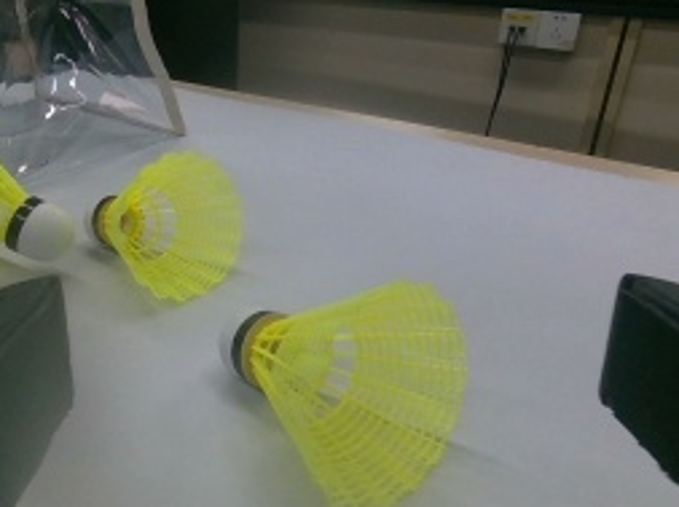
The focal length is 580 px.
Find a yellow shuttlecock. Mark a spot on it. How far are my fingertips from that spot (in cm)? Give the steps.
Where the fingertips would meet: pixel (329, 304), depth ≈ 11.2 cm
Yellow shuttlecock: pixel (352, 363), depth ≈ 21.5 cm
Forward = object depth - fingertip depth = 21.5 - 11.2 = 10.3 cm
Right of the fingertips ≈ 1.7 cm
Down from the fingertips ≈ 2.9 cm
Straight-line distance = sqrt(forward^2 + right^2 + down^2) = sqrt(10.3^2 + 1.7^2 + 2.9^2) = 10.8 cm
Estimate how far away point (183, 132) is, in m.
0.467
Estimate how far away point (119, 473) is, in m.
0.176
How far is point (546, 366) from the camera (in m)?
0.220
